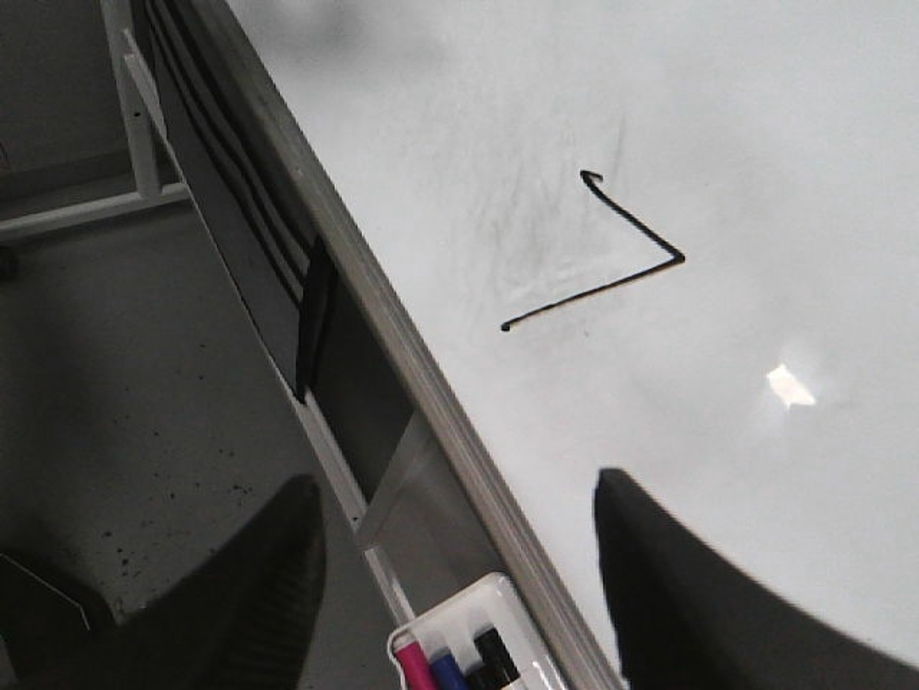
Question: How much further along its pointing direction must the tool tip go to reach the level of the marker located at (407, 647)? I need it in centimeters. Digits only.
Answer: 22.3

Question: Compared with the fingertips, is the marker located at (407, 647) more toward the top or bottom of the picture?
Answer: bottom

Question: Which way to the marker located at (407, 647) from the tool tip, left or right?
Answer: left

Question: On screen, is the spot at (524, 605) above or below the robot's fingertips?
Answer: below

